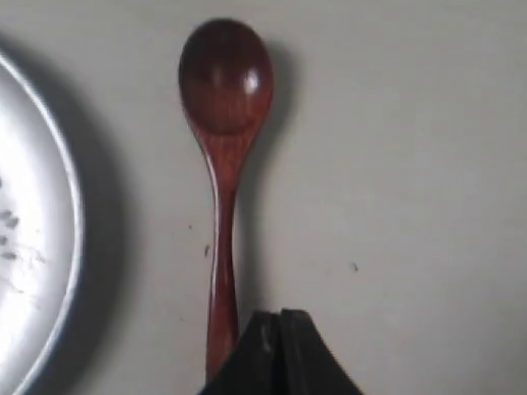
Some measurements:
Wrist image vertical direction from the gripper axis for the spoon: up
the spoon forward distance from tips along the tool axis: 0.118 metres
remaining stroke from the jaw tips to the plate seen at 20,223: 0.094 metres
